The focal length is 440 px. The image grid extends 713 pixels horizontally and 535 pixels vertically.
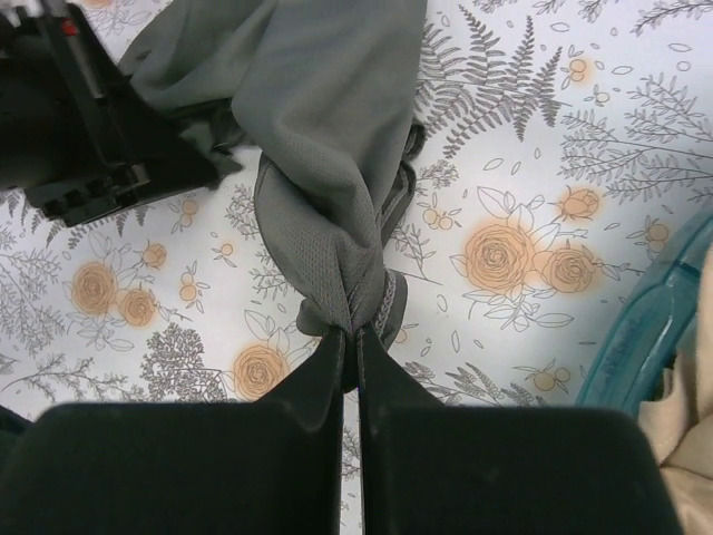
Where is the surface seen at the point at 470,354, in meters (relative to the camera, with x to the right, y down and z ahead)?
(0.069, 0.050, 0.265)

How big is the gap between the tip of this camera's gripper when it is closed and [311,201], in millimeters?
60

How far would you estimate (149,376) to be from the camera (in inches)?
12.24

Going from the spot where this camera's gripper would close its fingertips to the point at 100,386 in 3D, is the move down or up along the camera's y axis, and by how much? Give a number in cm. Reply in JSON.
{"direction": "down", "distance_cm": 6.5}

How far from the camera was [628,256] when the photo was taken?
9.80 inches

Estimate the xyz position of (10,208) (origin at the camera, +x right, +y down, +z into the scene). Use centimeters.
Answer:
(-27.6, -5.1, 34.5)

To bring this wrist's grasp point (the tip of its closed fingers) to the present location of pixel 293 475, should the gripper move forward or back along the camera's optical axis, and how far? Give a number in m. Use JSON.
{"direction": "back", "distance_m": 0.105}

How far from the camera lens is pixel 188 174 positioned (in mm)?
267

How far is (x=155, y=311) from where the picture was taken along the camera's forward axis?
313 mm

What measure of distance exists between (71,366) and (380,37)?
31.4 centimetres

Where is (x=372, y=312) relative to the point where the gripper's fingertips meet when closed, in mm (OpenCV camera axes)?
(7, -5, 6)

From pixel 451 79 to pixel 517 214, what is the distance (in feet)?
0.313

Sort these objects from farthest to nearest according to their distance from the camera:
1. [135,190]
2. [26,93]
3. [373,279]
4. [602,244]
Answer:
[602,244]
[135,190]
[26,93]
[373,279]

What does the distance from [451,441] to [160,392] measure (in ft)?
1.053

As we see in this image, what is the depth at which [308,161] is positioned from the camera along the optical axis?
17.6 cm

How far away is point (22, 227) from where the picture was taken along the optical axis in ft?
1.120

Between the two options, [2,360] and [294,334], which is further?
[2,360]

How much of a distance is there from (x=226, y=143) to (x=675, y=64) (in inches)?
11.00

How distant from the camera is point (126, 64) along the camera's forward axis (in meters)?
0.307

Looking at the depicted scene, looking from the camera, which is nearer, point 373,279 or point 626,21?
point 373,279

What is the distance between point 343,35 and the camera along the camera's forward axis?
22.1 cm

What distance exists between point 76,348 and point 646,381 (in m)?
0.360

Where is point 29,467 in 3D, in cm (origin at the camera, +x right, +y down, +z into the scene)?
(-2.4, 1.4, 3.1)

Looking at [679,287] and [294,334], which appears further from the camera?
[294,334]

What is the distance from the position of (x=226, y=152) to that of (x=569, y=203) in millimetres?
227

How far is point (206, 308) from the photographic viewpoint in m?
0.304

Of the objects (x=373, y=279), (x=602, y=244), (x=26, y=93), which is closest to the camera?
(x=373, y=279)
